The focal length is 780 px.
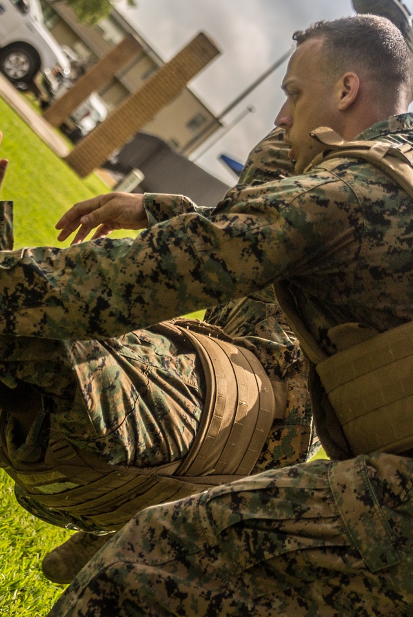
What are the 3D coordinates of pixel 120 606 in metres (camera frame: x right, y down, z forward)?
(-0.22, 0.77, 1.98)

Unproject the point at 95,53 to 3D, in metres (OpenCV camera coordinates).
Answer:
(-8.14, -18.73, 58.16)

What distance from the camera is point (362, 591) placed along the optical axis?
6.61 feet

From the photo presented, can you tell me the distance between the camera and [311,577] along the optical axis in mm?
2025

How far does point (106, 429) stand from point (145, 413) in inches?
8.3

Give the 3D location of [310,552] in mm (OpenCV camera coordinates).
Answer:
(270, 632, 2005)

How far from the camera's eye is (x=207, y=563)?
6.65 feet

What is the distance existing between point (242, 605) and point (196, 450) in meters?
0.74

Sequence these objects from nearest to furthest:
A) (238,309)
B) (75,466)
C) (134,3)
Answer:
(75,466) < (238,309) < (134,3)

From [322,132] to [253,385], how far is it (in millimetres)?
961

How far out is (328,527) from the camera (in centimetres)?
200

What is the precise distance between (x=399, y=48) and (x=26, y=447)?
6.16 feet

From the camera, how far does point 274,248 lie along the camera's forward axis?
6.63ft

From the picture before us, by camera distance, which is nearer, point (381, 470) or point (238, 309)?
point (381, 470)

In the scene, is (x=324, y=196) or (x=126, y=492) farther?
(x=126, y=492)

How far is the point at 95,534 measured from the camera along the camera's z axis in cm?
333

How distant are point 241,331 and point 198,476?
0.92m

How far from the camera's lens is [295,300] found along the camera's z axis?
7.78ft

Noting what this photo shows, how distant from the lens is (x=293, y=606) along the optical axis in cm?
202

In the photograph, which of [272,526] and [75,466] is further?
[75,466]

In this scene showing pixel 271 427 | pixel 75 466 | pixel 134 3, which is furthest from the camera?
pixel 134 3

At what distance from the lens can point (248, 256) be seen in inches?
79.5

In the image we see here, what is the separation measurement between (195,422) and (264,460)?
0.48 metres
